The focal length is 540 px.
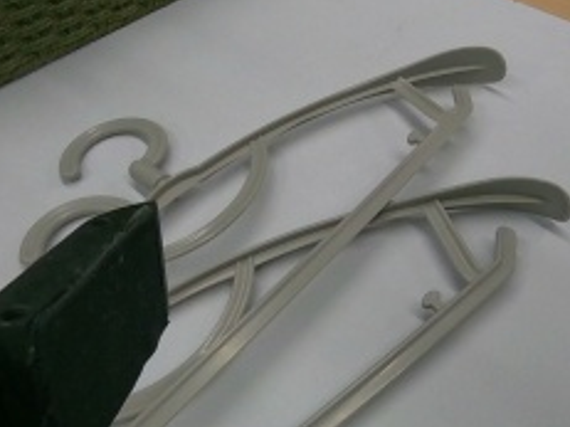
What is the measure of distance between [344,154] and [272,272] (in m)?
0.09

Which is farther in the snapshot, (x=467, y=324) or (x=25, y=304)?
(x=467, y=324)

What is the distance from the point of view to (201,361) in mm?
238

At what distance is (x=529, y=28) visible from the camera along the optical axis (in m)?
0.39

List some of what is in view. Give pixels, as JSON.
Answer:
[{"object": "hangers", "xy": [452, 65]}]

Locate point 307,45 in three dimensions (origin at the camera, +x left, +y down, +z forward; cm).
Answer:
(-1.7, -12.5, 39.6)

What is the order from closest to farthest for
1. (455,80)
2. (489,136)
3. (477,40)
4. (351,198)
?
(351,198), (489,136), (455,80), (477,40)

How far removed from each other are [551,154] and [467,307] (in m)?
0.13

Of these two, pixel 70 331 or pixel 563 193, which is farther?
pixel 563 193

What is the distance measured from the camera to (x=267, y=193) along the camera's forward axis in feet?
1.01

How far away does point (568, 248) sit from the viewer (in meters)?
0.27

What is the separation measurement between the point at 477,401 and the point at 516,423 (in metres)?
0.02

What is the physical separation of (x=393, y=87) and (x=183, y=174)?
0.14 meters

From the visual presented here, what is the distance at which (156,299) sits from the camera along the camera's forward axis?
94 millimetres

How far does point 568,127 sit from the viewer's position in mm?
321

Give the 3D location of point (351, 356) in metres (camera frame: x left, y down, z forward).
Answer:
(-0.031, 0.065, 0.244)

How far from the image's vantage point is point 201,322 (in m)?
0.26

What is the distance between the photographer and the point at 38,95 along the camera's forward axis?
382mm
